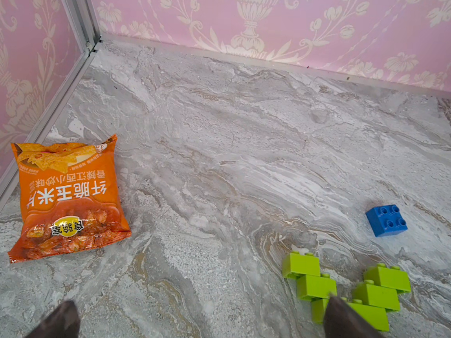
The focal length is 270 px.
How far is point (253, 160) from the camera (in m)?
0.392
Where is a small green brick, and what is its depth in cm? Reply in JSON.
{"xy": [379, 296], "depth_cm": 27.6}
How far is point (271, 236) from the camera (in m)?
0.335
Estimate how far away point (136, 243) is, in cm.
32.3
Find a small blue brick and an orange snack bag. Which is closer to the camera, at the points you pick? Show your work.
Small blue brick: pixel (384, 218), depth: about 33.4 cm
Orange snack bag: pixel (73, 216), depth: about 29.7 cm
Depths: 29.7 < 33.4
Answer: orange snack bag
